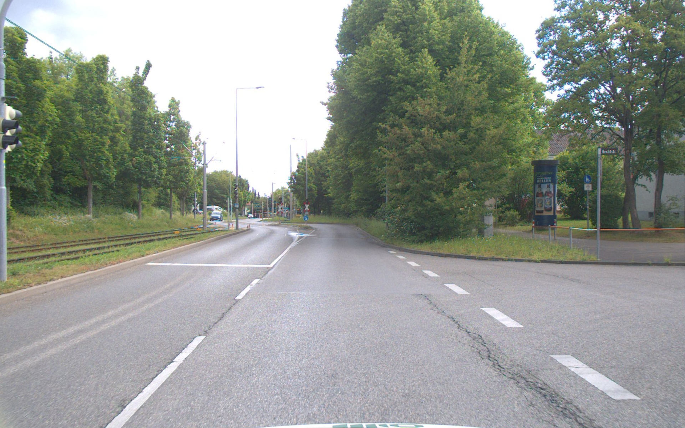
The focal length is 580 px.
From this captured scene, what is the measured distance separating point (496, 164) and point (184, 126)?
41.4 meters

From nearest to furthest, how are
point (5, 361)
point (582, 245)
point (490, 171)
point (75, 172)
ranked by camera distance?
point (5, 361), point (582, 245), point (490, 171), point (75, 172)

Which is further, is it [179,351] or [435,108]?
[435,108]

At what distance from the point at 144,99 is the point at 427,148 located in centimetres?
3043

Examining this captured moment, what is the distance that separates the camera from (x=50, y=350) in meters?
6.50

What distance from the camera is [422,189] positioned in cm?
2560

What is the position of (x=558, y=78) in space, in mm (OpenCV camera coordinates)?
(9856, -5895, 27041)

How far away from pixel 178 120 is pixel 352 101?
31960 millimetres

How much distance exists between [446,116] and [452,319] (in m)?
19.2

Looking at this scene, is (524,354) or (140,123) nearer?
(524,354)

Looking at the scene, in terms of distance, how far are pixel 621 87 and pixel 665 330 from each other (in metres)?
23.4

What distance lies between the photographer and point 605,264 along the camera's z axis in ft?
58.3

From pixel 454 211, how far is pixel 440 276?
11503 millimetres

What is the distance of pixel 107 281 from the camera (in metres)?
12.7

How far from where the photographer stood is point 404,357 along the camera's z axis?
241 inches

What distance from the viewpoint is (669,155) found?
2546 centimetres

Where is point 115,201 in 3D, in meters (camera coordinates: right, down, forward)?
(-22.75, -0.84, 56.26)

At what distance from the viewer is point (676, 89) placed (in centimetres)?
2732

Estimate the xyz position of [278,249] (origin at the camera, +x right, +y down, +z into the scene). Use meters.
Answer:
(-2.87, 1.52, 23.68)

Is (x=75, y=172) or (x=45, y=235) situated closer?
(x=45, y=235)

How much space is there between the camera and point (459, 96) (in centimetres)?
2616

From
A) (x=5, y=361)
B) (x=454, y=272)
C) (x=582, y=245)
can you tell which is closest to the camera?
(x=5, y=361)

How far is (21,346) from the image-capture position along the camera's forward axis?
664 centimetres
